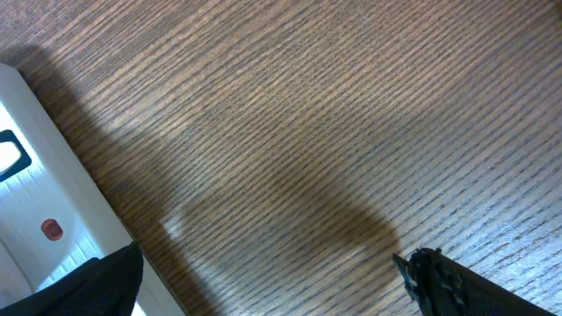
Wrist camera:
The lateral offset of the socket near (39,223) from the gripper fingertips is 8.0 cm left.
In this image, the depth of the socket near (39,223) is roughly 9.4 cm.
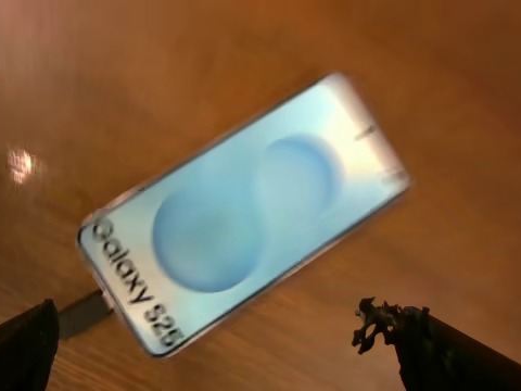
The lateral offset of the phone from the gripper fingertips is 0.6 cm right.
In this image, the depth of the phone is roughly 16.3 cm.
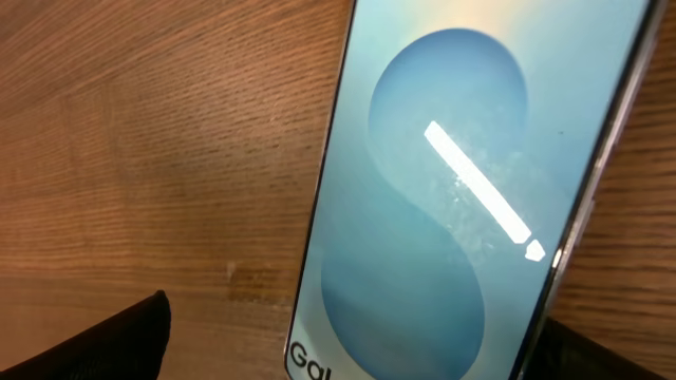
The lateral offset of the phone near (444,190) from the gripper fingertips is 3.0 cm right.
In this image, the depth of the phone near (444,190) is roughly 9.3 cm.
